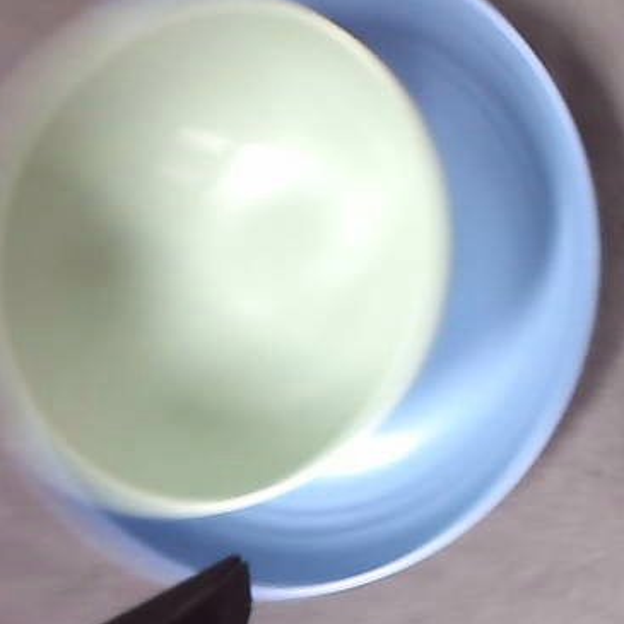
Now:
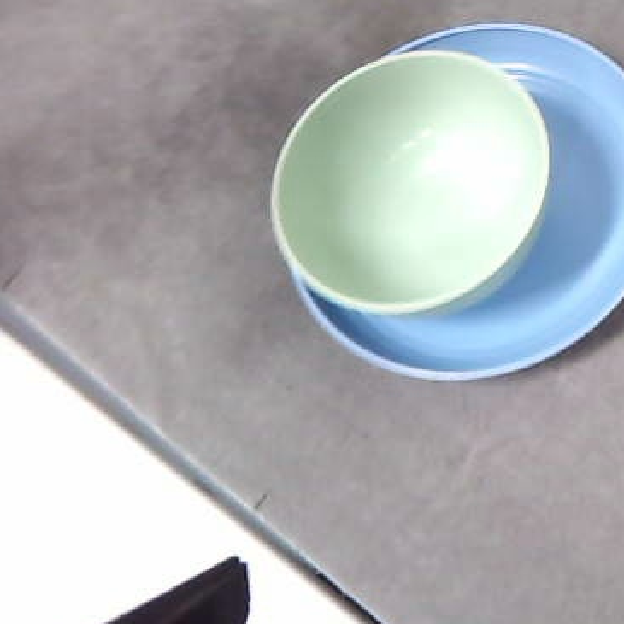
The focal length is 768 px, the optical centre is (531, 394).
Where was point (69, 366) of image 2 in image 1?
out of view
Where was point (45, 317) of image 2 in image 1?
out of view
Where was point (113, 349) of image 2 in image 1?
out of view
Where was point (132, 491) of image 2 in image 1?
out of view
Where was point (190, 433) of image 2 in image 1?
out of view
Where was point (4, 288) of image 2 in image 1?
out of view
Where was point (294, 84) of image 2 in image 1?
out of view
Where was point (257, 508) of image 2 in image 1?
out of view
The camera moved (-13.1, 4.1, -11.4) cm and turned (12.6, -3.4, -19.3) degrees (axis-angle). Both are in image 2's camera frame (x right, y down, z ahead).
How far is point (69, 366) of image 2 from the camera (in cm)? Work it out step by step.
Match in image 1: out of view, so can't triangulate
Depth ≈ 43.9 cm
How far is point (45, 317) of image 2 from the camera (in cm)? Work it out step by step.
Match in image 1: out of view, so can't triangulate
Depth ≈ 44.8 cm
